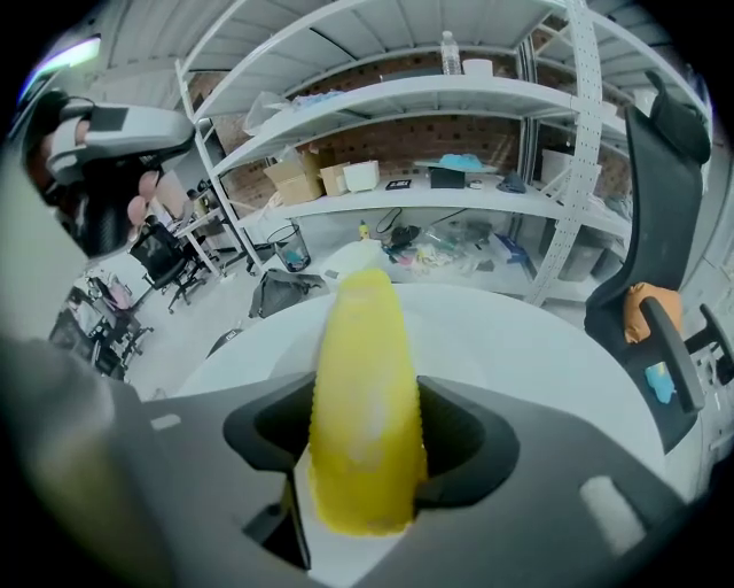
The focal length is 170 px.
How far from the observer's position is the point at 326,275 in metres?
0.675

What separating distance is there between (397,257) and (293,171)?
726mm

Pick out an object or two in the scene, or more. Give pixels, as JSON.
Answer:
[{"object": "black office chair", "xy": [676, 208]}, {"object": "corn cob", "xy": [360, 389]}]

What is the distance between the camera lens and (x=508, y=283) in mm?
722

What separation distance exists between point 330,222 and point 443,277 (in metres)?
1.094

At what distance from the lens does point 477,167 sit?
52.5 cm

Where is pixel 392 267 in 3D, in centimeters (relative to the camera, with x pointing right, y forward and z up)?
(13.5, 96.3, 13.5)

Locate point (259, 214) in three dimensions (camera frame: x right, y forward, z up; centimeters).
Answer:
(-68.7, 93.0, 48.3)

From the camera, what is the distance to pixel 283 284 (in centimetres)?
114.3

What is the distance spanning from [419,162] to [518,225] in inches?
33.27

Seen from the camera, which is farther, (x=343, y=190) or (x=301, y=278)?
(x=301, y=278)

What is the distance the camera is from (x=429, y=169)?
606 mm

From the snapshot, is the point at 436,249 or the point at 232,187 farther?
the point at 232,187

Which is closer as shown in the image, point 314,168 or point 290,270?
point 314,168

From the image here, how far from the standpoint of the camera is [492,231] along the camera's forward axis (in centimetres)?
95.0

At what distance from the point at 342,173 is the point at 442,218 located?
2.448 feet

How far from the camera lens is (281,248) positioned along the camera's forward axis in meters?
1.017

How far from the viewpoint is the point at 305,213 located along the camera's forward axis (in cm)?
82.1
